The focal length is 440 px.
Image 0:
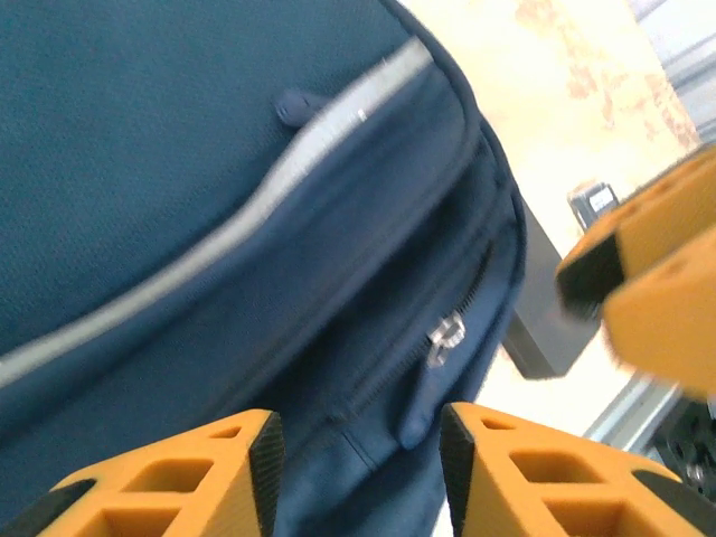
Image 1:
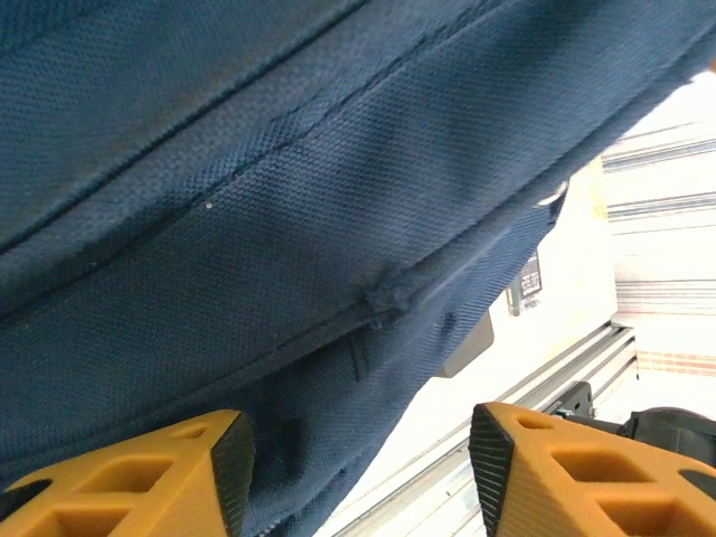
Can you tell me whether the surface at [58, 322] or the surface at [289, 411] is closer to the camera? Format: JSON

{"answer": "surface at [58, 322]"}

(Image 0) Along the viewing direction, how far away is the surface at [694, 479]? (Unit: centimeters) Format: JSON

{"answer_cm": 33.3}

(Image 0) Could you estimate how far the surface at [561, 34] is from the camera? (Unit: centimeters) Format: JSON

{"answer_cm": 44.0}

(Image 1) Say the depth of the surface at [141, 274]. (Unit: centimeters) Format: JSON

{"answer_cm": 7.6}

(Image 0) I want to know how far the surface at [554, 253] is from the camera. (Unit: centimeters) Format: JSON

{"answer_cm": 30.5}

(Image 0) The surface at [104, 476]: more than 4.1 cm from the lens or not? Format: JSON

{"answer": true}

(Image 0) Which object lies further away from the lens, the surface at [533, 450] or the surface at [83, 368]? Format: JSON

{"answer": "surface at [83, 368]"}

